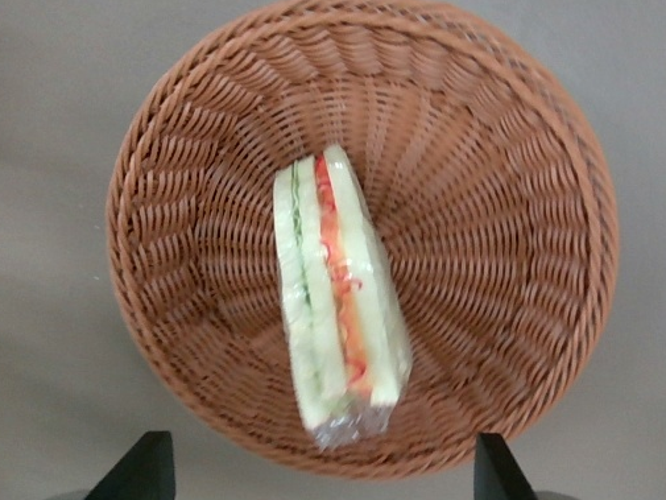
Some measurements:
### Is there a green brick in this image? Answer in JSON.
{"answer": false}

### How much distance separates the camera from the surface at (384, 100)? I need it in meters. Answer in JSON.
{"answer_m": 0.302}

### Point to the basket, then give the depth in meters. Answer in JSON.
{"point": [534, 112], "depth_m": 0.255}

